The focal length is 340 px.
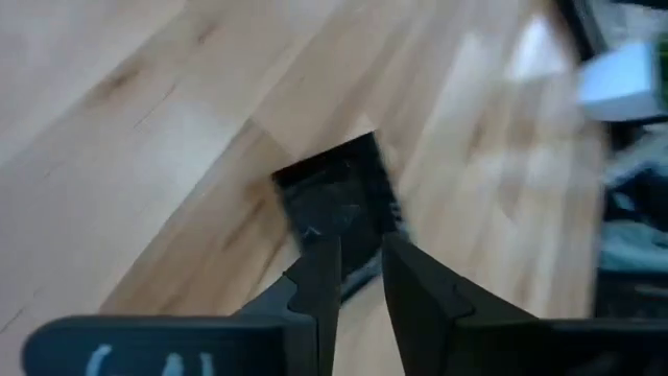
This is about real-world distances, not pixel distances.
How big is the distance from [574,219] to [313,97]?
1.162 feet

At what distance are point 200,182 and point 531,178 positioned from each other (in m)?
0.291

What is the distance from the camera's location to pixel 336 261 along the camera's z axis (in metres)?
0.082

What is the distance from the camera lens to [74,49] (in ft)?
0.340

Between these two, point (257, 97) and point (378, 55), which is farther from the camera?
point (378, 55)

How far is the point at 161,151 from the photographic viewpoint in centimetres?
11.7

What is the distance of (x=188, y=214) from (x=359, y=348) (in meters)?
0.104

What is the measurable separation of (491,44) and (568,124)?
0.175m

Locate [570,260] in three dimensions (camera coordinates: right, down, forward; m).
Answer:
(0.246, 0.073, 0.352)

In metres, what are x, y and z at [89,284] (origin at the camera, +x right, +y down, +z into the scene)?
(-0.075, 0.028, 0.101)

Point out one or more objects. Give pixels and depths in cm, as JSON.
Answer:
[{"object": "dark housing", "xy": [158, 350], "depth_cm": 3.5}]

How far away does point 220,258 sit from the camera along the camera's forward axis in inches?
4.99

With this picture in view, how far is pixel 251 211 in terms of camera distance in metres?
0.136

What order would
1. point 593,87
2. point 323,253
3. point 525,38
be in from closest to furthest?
point 323,253
point 525,38
point 593,87

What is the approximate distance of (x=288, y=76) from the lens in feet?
0.498

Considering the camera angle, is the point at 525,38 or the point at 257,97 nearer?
the point at 257,97

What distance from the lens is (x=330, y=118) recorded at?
0.165m

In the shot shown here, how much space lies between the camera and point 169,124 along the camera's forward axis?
4.68 inches
